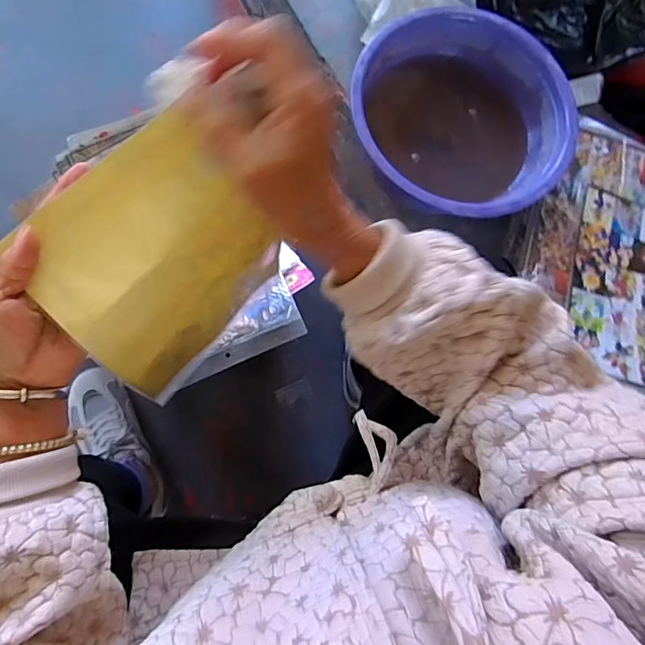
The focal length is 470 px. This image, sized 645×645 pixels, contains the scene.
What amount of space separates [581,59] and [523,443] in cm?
68.2

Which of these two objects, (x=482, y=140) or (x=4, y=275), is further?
(x=482, y=140)

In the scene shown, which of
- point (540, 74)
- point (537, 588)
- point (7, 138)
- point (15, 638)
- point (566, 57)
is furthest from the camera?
point (7, 138)

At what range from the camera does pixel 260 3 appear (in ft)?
2.566

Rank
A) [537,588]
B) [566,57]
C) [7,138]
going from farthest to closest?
[7,138]
[566,57]
[537,588]

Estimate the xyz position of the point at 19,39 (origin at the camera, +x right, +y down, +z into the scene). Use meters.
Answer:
(-0.599, -0.561, 0.806)

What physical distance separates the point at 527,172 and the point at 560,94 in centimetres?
10.6

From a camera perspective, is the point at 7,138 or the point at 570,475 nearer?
the point at 570,475

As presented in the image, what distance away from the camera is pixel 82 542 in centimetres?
27.4

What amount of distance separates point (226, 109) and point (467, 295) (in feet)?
0.550

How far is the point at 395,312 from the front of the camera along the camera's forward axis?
0.291 meters

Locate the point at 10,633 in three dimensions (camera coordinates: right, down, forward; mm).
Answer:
(-163, 160, 246)

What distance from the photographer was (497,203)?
22.76 inches

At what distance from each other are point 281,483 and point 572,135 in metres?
0.638

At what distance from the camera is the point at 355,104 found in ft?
1.870

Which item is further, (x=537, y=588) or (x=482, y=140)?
(x=482, y=140)

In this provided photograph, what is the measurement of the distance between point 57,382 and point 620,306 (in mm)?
685

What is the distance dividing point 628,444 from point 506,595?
0.109 meters

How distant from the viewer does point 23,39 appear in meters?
0.810

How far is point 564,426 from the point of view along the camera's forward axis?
276mm

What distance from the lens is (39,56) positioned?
32.15 inches

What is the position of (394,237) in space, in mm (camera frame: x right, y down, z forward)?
(43, -54, 292)

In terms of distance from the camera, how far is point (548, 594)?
188 mm
